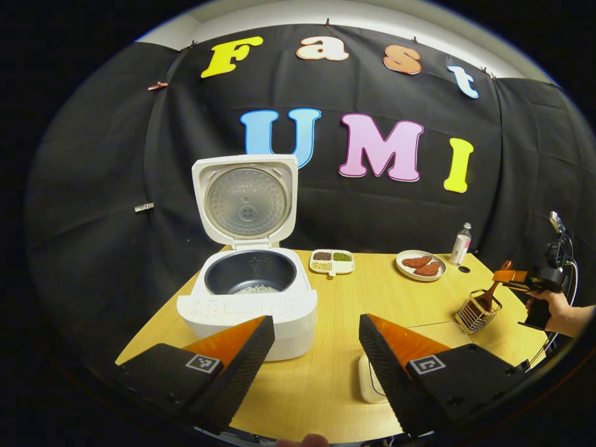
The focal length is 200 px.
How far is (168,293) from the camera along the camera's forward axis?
88.7cm

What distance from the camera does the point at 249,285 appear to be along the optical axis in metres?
0.498

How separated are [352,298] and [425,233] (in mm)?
567

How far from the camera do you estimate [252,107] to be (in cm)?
68.1

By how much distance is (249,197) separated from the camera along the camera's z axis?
447 millimetres

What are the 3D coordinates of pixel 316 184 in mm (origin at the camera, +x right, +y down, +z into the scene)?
(72, -179, 776)

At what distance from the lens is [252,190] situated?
0.436 metres

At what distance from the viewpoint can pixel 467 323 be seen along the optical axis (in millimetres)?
300

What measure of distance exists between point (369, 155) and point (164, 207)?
986 millimetres

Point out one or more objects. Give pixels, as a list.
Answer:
- little rice [256,290]

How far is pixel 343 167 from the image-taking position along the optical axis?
2.431 feet

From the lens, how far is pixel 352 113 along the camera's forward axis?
65.3cm

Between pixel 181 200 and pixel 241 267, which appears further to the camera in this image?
pixel 181 200

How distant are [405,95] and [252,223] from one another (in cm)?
84.0

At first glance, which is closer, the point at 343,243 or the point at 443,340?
the point at 443,340

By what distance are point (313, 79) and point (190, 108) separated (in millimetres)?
575

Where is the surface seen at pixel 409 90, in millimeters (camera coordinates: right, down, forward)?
(459, -663, 562)

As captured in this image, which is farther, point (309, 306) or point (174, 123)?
point (174, 123)
